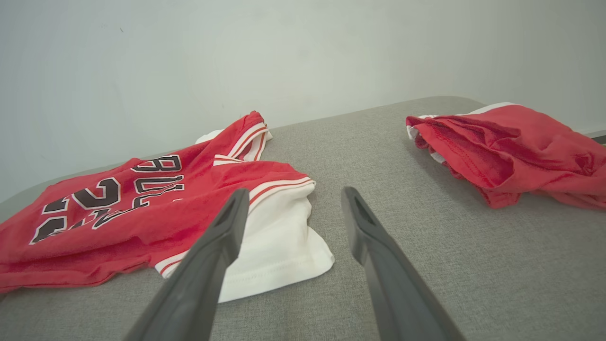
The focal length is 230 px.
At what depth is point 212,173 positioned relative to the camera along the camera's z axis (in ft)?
0.946

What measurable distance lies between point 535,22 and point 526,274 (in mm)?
704

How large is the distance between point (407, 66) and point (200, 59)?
1.630 feet

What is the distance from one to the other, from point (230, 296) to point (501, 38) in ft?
2.552

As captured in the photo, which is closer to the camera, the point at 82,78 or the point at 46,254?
the point at 46,254

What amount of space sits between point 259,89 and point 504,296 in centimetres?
58.8

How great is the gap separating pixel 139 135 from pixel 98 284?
0.535 meters

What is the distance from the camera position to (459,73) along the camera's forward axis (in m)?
0.574

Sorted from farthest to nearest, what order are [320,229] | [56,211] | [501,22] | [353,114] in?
[501,22] → [353,114] → [56,211] → [320,229]

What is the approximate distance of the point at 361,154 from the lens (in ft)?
0.988

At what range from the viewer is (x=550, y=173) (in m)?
0.170

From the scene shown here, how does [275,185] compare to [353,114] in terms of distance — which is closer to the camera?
[275,185]

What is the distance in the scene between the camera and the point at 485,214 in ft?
0.645

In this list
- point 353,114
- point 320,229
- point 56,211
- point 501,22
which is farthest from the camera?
point 501,22

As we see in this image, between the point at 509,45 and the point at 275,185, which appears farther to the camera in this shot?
the point at 509,45

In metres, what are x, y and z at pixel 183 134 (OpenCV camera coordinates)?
(-0.328, -0.145, 0.626)

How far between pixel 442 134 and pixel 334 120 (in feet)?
0.775

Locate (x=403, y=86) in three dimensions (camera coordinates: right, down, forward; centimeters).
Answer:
(25.3, -25.8, 58.7)

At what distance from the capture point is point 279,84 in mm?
572

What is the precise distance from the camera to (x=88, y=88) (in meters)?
0.553

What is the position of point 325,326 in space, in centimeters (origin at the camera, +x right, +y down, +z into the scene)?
(1.4, 9.4, 15.6)

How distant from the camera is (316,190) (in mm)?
258

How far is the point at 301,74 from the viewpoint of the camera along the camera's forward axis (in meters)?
0.563
